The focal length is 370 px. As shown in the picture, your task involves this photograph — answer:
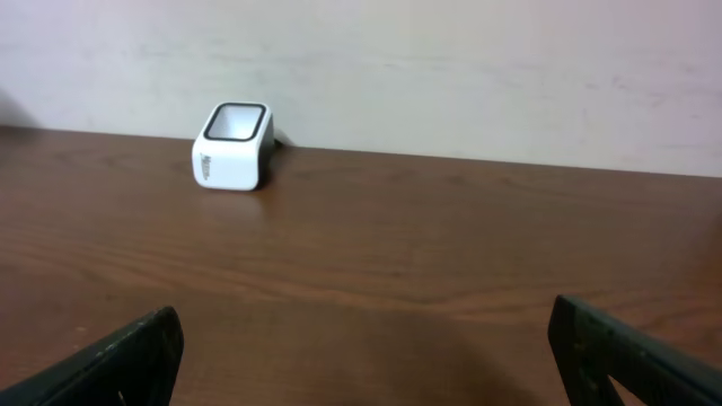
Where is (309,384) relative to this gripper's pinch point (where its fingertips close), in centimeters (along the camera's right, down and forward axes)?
(-3.3, 9.3, 16.1)

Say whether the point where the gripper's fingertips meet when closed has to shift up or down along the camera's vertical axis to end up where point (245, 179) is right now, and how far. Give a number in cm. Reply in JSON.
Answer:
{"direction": "up", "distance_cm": 6.3}

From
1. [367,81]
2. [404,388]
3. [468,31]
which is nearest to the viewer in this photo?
[404,388]

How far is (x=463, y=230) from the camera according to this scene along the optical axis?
1.382ft

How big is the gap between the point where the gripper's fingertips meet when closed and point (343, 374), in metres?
0.190

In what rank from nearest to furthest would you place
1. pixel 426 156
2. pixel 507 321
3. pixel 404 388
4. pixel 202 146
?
pixel 404 388 → pixel 507 321 → pixel 202 146 → pixel 426 156

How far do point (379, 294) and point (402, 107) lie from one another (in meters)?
0.335

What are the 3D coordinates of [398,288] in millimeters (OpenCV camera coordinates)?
(38, 80, 339)

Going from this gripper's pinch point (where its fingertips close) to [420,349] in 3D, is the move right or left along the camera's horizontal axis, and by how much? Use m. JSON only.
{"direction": "right", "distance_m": 0.049}

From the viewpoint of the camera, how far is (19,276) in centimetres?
33.7

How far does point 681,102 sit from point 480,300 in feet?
1.516

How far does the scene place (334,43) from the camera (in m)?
0.534

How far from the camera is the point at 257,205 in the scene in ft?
1.496

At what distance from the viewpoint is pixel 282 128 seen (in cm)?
61.0

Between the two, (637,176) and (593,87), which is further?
(637,176)

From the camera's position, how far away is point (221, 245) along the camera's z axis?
1.270ft

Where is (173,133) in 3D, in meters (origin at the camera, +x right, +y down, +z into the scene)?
(-0.324, -0.119, 0.639)

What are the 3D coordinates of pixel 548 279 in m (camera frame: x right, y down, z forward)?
(0.186, 0.076, 0.355)

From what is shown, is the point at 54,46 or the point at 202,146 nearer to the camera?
the point at 202,146

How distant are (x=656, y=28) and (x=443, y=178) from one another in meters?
0.334

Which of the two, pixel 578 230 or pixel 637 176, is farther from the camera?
pixel 637 176

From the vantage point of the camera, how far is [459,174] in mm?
547

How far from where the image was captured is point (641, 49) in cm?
49.0

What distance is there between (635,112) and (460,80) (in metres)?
0.260

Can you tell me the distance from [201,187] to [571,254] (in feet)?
1.500

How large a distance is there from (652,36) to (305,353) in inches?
22.94

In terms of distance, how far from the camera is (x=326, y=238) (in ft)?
1.317
